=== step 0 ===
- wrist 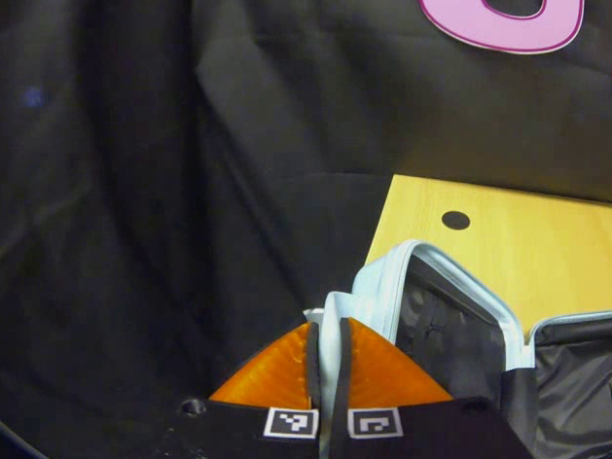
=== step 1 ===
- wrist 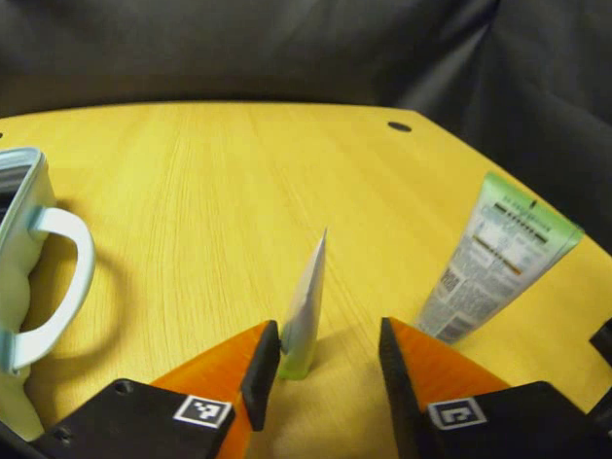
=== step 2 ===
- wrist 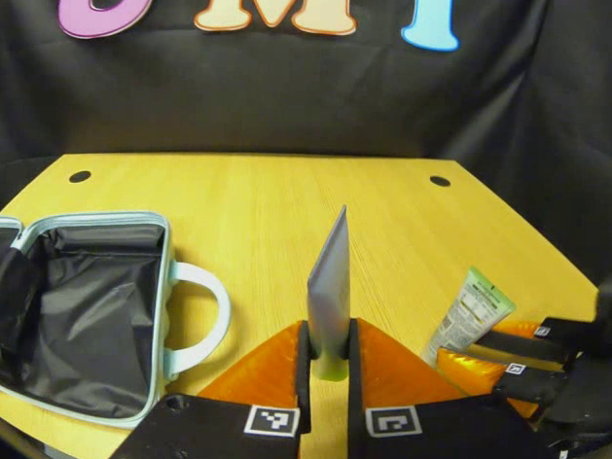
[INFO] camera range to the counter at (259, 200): 22.0 in.
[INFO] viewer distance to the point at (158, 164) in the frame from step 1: 14.0 in.
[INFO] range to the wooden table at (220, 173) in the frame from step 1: 14.1 in.
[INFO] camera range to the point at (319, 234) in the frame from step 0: 32.3 in.
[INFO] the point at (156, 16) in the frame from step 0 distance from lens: 15.3 in.
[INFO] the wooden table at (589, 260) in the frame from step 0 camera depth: 14.8 in.
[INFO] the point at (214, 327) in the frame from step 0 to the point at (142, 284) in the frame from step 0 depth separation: 8.0 in.
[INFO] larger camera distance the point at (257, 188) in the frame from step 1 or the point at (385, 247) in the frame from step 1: The point at (257, 188) in the frame from step 1.
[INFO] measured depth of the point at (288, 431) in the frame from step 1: 5.9 in.
